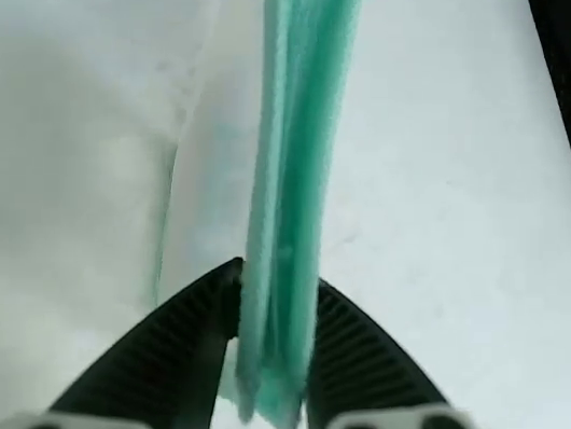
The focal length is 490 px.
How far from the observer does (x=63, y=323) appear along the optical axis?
0.256m

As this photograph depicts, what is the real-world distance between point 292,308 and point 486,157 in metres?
0.319

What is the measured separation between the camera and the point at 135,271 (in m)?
0.272

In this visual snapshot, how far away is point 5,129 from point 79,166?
1.53 inches

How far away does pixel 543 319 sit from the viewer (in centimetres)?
41.7

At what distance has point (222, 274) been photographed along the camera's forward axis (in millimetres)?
132

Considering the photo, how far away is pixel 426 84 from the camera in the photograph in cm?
36.2

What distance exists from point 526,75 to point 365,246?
20.2 centimetres

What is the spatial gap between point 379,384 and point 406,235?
0.274m

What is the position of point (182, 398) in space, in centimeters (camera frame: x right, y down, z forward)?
(-1.8, 3.3, 8.8)

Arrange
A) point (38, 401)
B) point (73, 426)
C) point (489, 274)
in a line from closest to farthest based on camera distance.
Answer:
point (73, 426) < point (38, 401) < point (489, 274)

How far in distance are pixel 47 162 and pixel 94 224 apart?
4.0 centimetres

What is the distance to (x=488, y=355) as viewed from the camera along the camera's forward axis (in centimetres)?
39.2

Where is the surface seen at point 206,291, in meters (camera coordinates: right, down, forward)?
(-0.020, 0.020, 0.124)

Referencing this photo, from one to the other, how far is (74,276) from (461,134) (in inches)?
11.34

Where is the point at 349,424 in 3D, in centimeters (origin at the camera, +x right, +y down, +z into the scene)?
(1.0, 3.3, 7.9)

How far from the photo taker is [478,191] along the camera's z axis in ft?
1.262

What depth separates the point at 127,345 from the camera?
100 mm

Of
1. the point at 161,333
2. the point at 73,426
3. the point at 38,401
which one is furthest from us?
the point at 38,401

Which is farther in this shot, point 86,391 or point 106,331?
point 106,331

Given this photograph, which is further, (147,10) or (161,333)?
(147,10)

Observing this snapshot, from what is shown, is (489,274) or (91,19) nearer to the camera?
(91,19)

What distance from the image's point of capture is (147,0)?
27.4 cm
